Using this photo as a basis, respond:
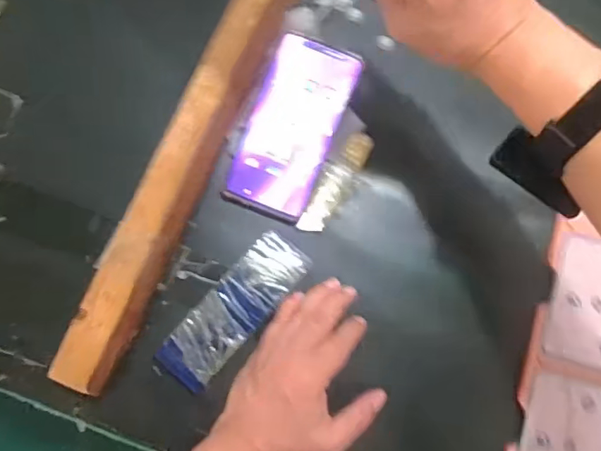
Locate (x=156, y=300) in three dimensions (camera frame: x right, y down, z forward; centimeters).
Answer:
(-12.3, 6.4, 44.8)

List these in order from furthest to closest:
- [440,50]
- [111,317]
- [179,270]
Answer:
[179,270] → [111,317] → [440,50]

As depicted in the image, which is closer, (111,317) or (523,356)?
(111,317)

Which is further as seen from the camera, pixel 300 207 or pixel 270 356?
pixel 300 207

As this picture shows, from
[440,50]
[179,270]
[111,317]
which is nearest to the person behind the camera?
[440,50]

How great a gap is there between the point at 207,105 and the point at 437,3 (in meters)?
0.211

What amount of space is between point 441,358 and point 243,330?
0.591ft

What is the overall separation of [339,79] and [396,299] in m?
0.204

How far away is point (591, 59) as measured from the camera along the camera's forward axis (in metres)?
0.303

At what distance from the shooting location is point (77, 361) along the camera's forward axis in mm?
402

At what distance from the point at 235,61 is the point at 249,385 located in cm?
26.8

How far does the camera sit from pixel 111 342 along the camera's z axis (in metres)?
0.409

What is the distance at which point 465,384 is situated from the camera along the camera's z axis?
1.511 feet

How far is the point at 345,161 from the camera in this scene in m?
0.467

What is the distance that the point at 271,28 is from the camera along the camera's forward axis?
0.464 meters

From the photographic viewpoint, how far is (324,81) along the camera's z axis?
1.511 ft

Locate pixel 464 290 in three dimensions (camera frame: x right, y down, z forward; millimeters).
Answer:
(147, 59, 470)

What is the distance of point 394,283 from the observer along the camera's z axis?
0.475m

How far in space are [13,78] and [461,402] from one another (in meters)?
0.488

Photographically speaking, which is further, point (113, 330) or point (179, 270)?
point (179, 270)

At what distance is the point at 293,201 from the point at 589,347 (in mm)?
288

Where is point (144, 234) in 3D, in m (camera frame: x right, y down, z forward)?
(-0.125, 0.007, 0.417)

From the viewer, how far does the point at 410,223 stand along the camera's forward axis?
1.561 feet
